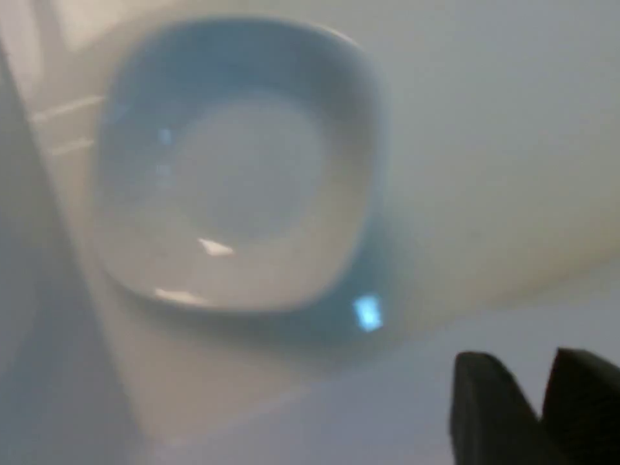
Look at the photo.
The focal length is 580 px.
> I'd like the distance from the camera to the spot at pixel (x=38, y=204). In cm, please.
26.8 cm, roughly.
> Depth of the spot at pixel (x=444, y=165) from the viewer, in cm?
It's about 28.6 cm away.
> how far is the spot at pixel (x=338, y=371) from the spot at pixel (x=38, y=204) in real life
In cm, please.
Just about 15.7 cm.
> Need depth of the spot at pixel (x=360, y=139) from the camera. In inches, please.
The spot at pixel (x=360, y=139) sits about 11.1 in away.
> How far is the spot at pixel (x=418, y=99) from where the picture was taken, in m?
That's 0.287 m.
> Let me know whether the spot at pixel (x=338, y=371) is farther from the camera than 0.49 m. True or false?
False
